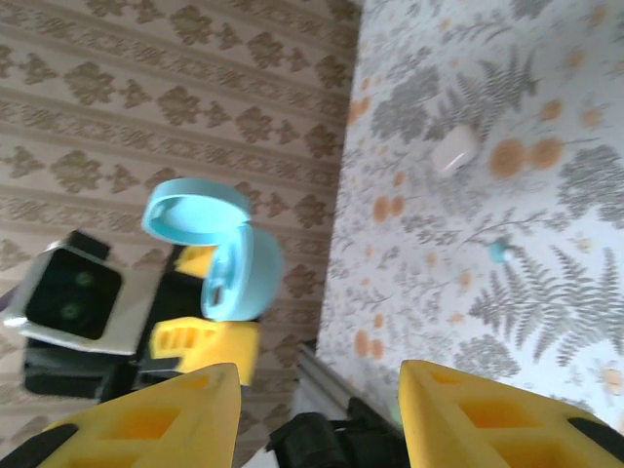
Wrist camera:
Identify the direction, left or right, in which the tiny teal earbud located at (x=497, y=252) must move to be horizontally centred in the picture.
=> Left
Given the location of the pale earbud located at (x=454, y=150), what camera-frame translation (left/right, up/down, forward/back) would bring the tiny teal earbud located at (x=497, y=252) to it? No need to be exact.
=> 3 cm to the left, then 11 cm up, then 4 cm forward
